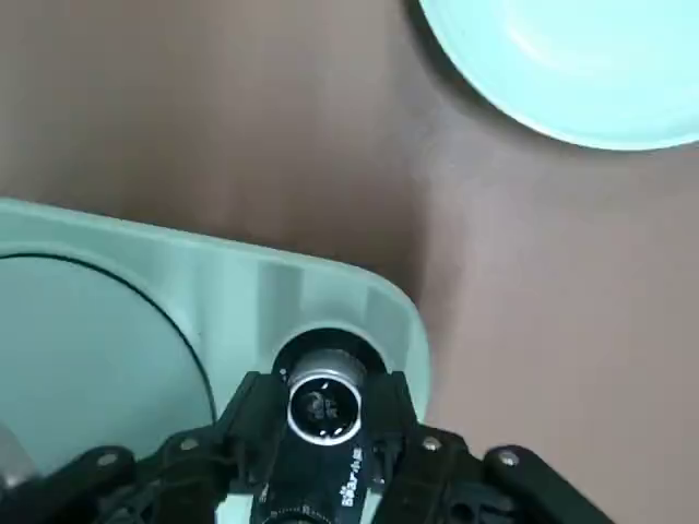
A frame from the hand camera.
Q1. When you look at this photo, can you tell me which of the two, the point at (82, 225) or the point at (318, 83), is positioned farther away from the camera that took it? Reply in plain English.
A1. the point at (318, 83)

Q2. When you look at this photo, can you tell me which of the two, the point at (488, 493) or the point at (575, 188), is positioned farther away from the camera that took it? Reply in plain English.
A2. the point at (575, 188)

Q3. When you look at this photo, can you tell me which of the two, the point at (595, 254) or the point at (281, 368), is positioned farther away from the camera that took it? Reply in plain English.
A3. the point at (595, 254)

Q4. Compute the depth of the point at (270, 31) in camera coordinates. [cm] Reply in plain English.
A4. Maybe 21.0 cm.

Q5. How far is the point at (318, 83) away from the point at (488, 493)? [cm] Reply in plain English.
A5. It comes to 19.3 cm.

Q6. Between the point at (281, 368) and the point at (575, 188), how far is it? [cm] Reply in plain English.
A6. Roughly 16.8 cm.

